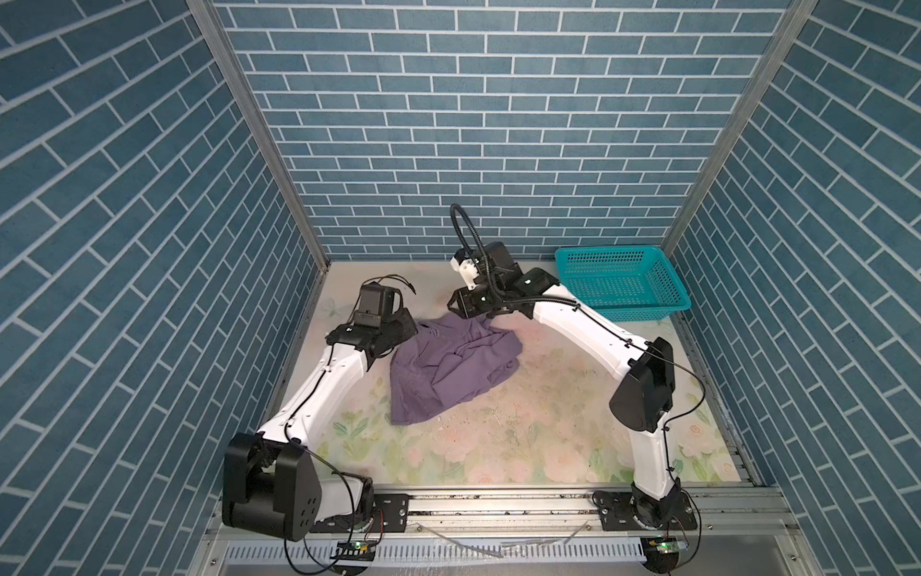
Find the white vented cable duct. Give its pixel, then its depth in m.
(319, 554), 0.711 m
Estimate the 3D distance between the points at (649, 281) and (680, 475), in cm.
58.6
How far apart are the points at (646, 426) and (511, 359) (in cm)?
45.6
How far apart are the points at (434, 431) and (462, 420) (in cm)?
7.4
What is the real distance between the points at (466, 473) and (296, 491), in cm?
48.1
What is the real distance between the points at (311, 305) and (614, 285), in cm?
101.1
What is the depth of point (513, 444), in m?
0.849
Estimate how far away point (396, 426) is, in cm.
87.1
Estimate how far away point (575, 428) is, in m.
0.874
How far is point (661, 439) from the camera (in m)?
0.579
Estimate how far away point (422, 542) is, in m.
0.722
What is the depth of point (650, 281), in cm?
115.7
